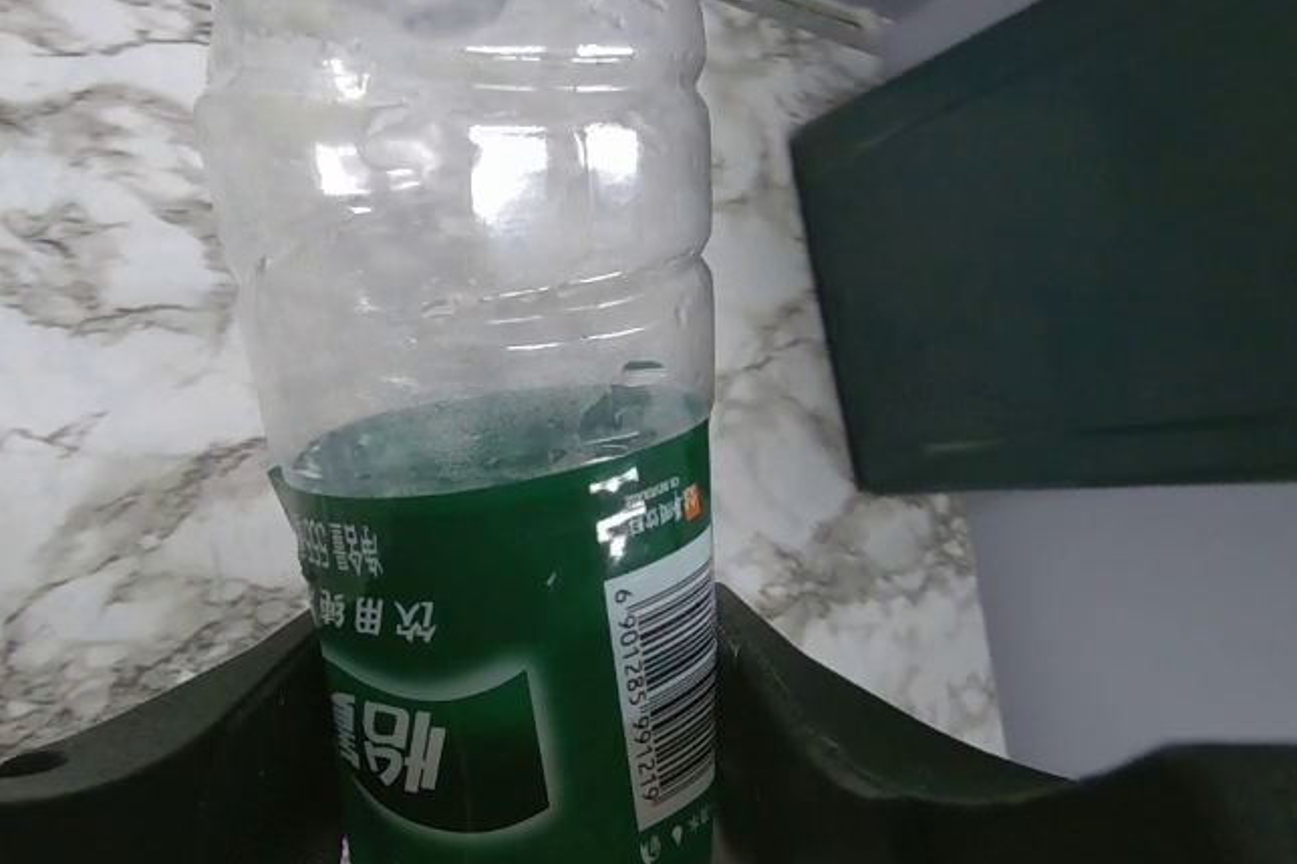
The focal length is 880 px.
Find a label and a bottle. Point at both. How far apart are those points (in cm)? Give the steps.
Label: at (512, 605), depth ≈ 9.1 cm
Bottle: at (454, 137), depth ≈ 8.7 cm
Offset across the image ≈ 4.8 cm
Depth offset = 9.1 - 8.7 = 0.4 cm
Total distance = √(offset across the image² + depth offset²) = √(4.8² + 0.4²) = 4.8 cm
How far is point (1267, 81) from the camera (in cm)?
40.5
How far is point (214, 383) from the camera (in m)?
0.301
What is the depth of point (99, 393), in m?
0.276
